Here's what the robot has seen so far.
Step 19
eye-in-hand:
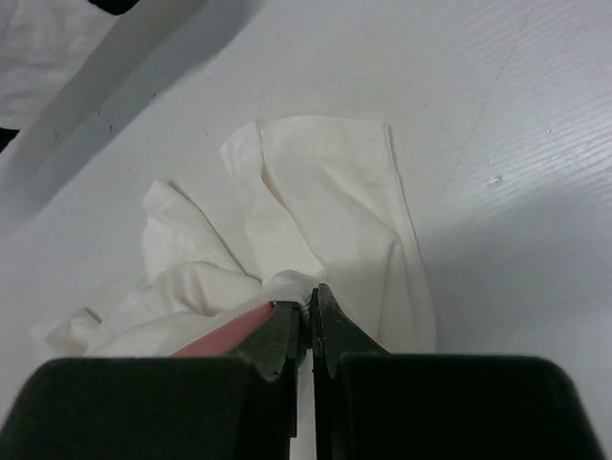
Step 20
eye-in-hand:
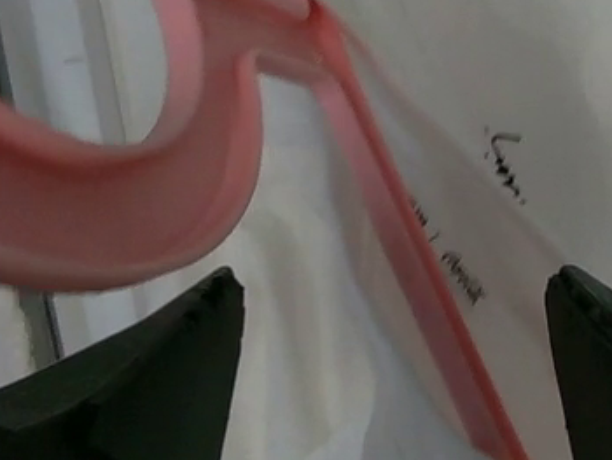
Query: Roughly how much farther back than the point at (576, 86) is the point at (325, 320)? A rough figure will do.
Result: 61mm
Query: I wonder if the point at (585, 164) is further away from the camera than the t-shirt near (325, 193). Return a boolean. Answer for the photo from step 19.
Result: False
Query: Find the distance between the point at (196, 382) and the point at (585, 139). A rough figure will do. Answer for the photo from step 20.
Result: 213mm
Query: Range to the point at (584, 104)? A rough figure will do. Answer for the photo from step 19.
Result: 168mm
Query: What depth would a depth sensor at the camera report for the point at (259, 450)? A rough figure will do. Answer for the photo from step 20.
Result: 355mm
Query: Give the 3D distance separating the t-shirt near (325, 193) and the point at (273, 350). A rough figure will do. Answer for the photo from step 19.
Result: 166mm
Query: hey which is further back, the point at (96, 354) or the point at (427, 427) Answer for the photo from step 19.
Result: The point at (96, 354)
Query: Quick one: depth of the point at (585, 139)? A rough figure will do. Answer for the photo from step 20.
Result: 275mm
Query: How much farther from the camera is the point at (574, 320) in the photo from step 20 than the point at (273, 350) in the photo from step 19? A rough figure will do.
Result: 40mm
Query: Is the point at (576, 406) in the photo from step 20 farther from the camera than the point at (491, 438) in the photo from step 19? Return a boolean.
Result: True
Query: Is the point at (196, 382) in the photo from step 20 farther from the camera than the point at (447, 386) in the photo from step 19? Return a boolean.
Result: True
